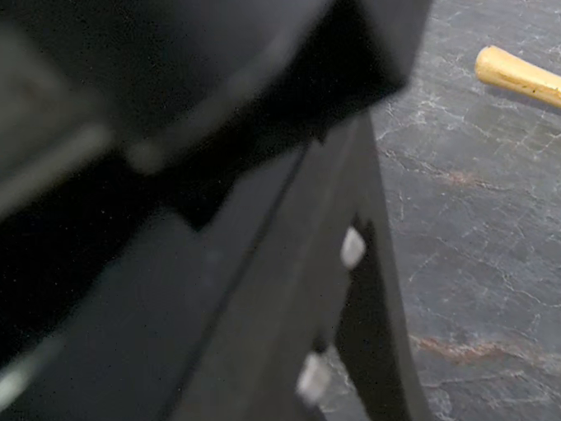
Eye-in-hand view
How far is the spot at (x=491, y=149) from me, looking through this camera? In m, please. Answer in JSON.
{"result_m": 0.308}
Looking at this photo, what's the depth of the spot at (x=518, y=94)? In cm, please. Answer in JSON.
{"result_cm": 35.3}
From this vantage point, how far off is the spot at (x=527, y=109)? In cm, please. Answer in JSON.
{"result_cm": 33.7}
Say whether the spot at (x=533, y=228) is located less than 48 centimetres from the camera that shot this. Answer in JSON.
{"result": true}
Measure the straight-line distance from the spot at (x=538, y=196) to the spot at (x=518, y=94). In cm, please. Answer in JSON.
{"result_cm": 11.1}
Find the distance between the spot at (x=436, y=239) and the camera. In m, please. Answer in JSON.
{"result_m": 0.256}
